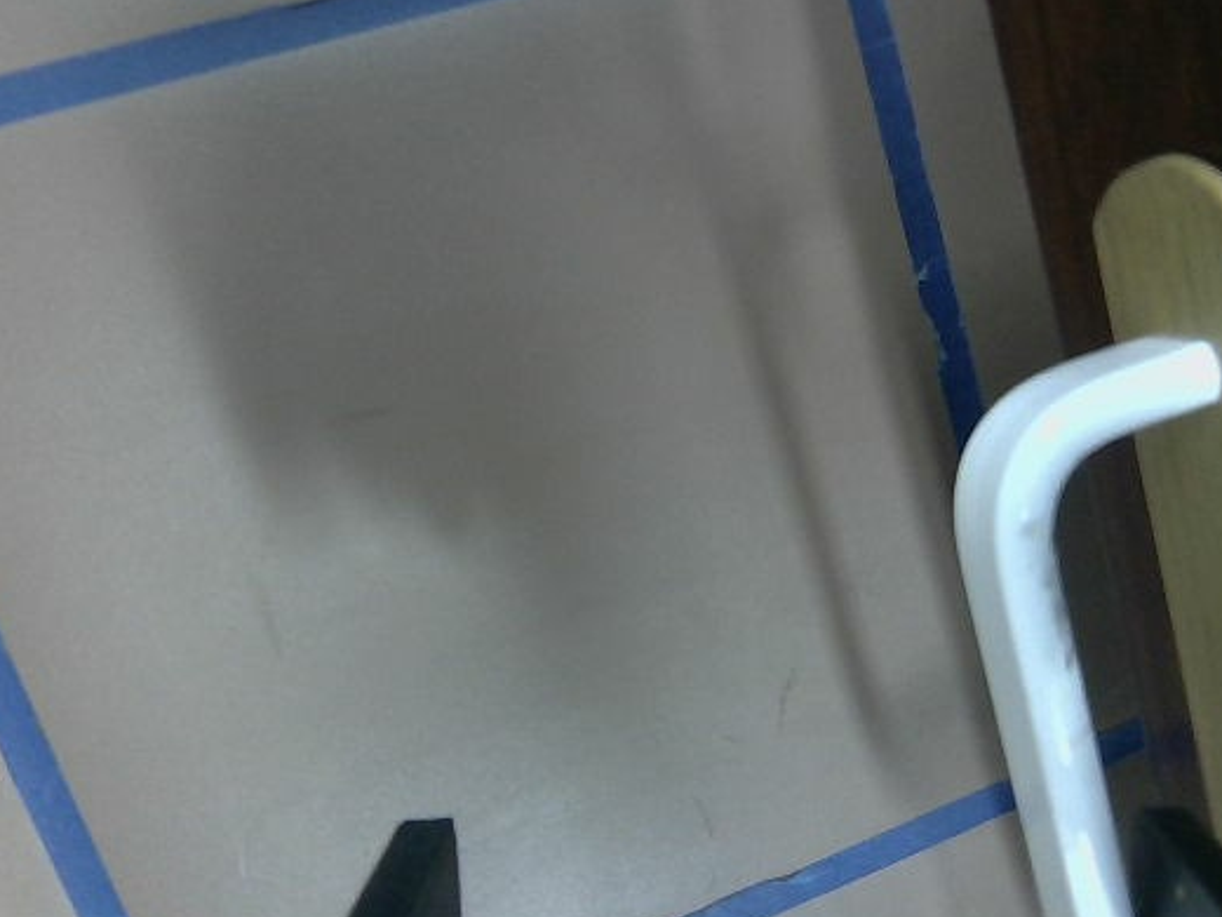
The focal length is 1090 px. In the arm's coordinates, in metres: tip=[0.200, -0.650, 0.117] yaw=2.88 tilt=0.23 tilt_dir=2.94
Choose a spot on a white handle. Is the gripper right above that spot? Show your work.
White handle: pixel (1133, 384)
Where the gripper would land: (645, 630)
Error right in the picture ≈ 0.055 m
Error up in the picture ≈ 0.064 m
Picture right, in the arm's axes = (cos(yaw), sin(yaw)) = (cos(2.88), sin(2.88)) = (-0.966, 0.259)
Picture up, in the arm's axes = (-sin(yaw), cos(yaw)) = (-0.259, -0.966)
Move = error right × picture right + error up × picture up = 0.055 × (-0.966, 0.259) + 0.064 × (-0.259, -0.966) = (-0.070, -0.048) m
Target = tip + move = (0.200, -0.650) + (-0.070, -0.048) = (0.130, -0.698) m
Distance to move = √((-0.070)² + (-0.048)²) = 0.085 m
Lined up (within 0.02 m)? 0.085 ≥ 0.02, so no
